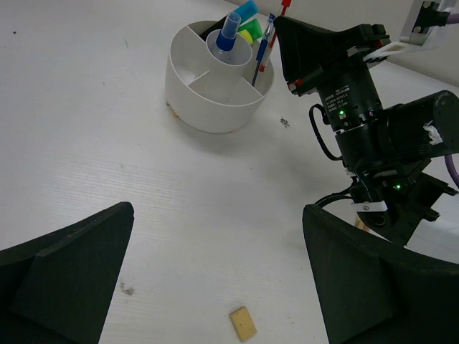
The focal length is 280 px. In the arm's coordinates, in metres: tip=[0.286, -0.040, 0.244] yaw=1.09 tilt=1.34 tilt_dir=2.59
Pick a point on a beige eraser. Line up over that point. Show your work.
Beige eraser: at (244, 326)
Going straight down, the gripper lands at: (166, 265)
Offset right in the picture ≈ 0.099 m
Offset up in the picture ≈ -0.069 m
Picture right, in the arm's axes = (cos(yaw), sin(yaw)) = (cos(1.09), sin(1.09)) = (0.462, 0.887)
Picture up, in the arm's axes = (-sin(yaw), cos(yaw)) = (-0.887, 0.462)
Move = offset right × picture right + offset up × picture up = 0.099 × (0.462, 0.887) + (-0.069) × (-0.887, 0.462) = (0.107, 0.056) m
New position = tip + move = (0.286, -0.040) + (0.107, 0.056) = (0.393, 0.016) m
Distance to move = √(0.107² + 0.056²) = 0.121 m
Already lined up (within 0.02 m)? 0.121 ≥ 0.02, so no
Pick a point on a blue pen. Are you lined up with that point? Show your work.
Blue pen: at (268, 31)
Going straight down, the gripper lands at: (166, 265)
Offset right in the picture ≈ 0.093 m
Offset up in the picture ≈ 0.293 m
Picture right, in the arm's axes = (cos(yaw), sin(yaw)) = (cos(1.09), sin(1.09)) = (0.462, 0.887)
Picture up, in the arm's axes = (-sin(yaw), cos(yaw)) = (-0.887, 0.462)
Move = offset right × picture right + offset up × picture up = 0.093 × (0.462, 0.887) + 0.293 × (-0.887, 0.462) = (-0.217, 0.218) m
New position = tip + move = (0.286, -0.040) + (-0.217, 0.218) = (0.069, 0.178) m
Distance to move = √((-0.217)² + 0.218²) = 0.308 m
Lined up (within 0.02 m)? 0.308 ≥ 0.02, so no
